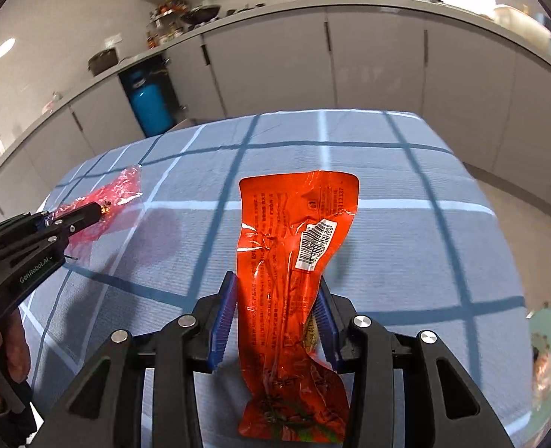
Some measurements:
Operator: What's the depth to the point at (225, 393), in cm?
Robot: 11.5
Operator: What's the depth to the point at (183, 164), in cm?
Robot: 29.8
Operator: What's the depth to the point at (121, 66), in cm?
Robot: 102.0
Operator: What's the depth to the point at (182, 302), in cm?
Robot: 16.6
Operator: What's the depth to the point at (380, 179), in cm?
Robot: 21.5
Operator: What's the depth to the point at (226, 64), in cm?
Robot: 113.8
